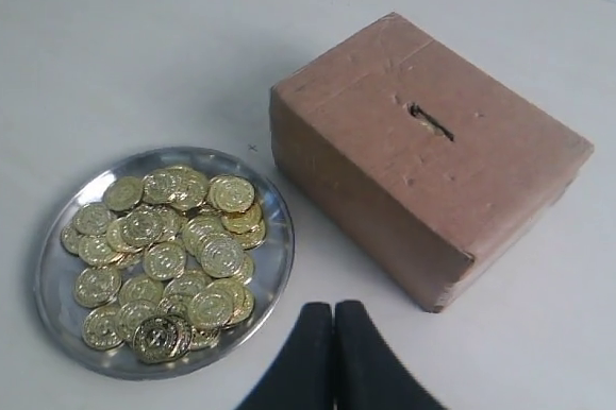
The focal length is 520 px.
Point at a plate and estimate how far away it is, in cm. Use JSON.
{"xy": [57, 269], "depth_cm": 41.5}
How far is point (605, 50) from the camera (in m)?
0.56
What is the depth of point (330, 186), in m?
0.40
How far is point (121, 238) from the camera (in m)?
0.43
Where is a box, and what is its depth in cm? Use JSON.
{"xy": [434, 166], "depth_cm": 34.9}
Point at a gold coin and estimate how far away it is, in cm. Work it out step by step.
Pixel: (121, 195)
Endpoints: (104, 194), (142, 194)
Span in the image = 142 - 104 = 38 px
Actual span ≈ 3.2 cm
Depth = focal length × actual span / span in the image = 520 × 3.2 / 38 = 43.8 cm
